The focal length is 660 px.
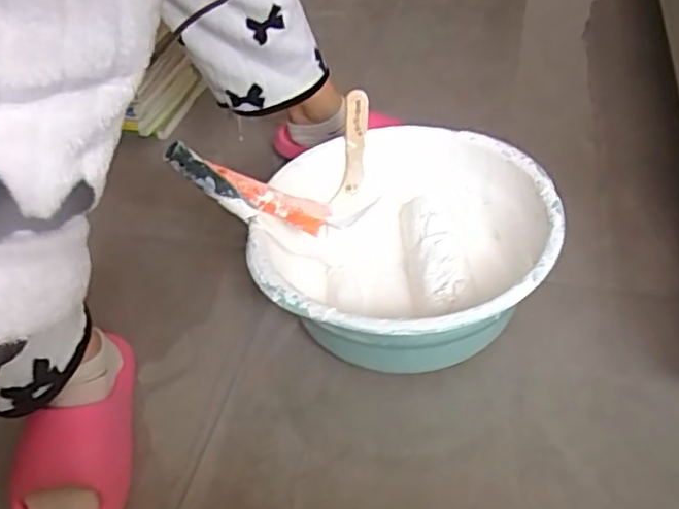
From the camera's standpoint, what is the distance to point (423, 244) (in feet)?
2.675

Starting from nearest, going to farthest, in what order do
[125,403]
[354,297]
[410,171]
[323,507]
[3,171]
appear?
[3,171] < [323,507] < [125,403] < [354,297] < [410,171]

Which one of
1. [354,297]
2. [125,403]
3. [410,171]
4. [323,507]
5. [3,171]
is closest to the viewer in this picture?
[3,171]

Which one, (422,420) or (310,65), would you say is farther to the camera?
(310,65)

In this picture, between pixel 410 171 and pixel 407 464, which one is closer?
pixel 407 464

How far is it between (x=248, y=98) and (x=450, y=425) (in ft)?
1.638

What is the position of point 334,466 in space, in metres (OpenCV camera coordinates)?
(-0.005, 0.221, 0.680)

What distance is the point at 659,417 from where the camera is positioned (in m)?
0.668

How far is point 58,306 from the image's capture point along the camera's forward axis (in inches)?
11.34

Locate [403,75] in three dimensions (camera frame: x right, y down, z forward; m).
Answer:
(0.126, -0.350, 1.307)

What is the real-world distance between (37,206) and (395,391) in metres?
0.535

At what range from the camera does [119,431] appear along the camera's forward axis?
0.692 meters

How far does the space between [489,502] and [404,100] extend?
33.48 inches

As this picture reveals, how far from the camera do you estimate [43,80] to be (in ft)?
0.808

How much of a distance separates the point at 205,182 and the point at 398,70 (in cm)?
75.6

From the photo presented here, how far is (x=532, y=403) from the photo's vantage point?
71.5 cm

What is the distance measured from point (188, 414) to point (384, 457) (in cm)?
23.0

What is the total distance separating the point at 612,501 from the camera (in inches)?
23.79

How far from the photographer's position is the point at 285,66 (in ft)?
2.893

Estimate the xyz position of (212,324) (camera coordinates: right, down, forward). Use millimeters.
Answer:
(-162, 89, 842)

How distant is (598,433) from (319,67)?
595mm

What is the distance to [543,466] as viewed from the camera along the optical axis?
64.5 centimetres
